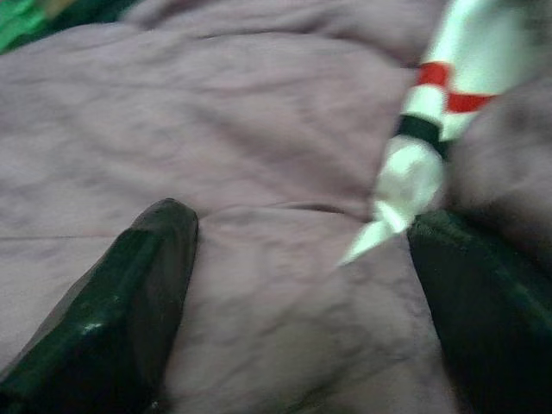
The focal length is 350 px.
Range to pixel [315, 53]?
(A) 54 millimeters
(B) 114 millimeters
B
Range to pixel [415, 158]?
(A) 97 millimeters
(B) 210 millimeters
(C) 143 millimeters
A
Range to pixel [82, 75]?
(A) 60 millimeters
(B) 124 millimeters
B
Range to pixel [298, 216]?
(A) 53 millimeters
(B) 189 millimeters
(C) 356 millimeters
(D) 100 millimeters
D
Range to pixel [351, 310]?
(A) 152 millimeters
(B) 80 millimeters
B
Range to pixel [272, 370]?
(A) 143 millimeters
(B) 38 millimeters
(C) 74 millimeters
C
